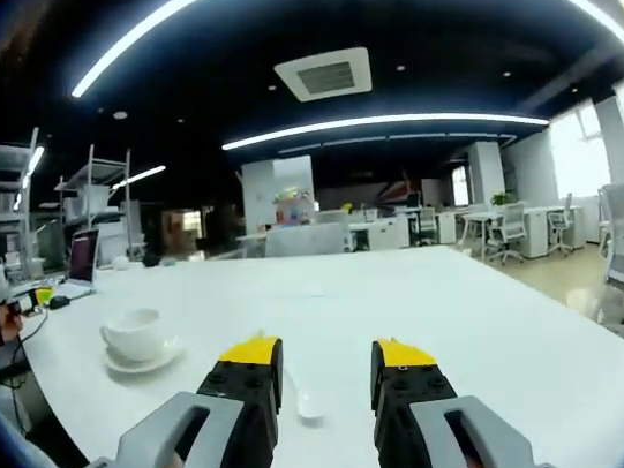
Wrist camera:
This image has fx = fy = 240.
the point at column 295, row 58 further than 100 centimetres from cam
yes
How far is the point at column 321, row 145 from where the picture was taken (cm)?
501.9 centimetres
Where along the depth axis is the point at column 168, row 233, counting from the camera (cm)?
490.5 centimetres
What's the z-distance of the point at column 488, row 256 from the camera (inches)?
126.1 inches
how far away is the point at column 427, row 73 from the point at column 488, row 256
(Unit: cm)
294.0 centimetres
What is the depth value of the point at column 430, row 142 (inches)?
192.1 inches
